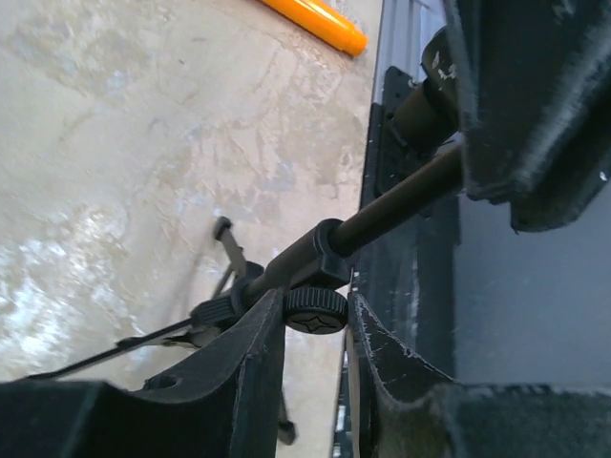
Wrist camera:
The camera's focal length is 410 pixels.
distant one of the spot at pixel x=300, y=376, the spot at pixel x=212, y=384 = spot at pixel x=300, y=376
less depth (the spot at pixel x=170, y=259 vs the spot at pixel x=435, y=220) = spot at pixel x=170, y=259
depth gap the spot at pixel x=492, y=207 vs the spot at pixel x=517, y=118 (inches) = 16.1
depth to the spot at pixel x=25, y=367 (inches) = 9.0
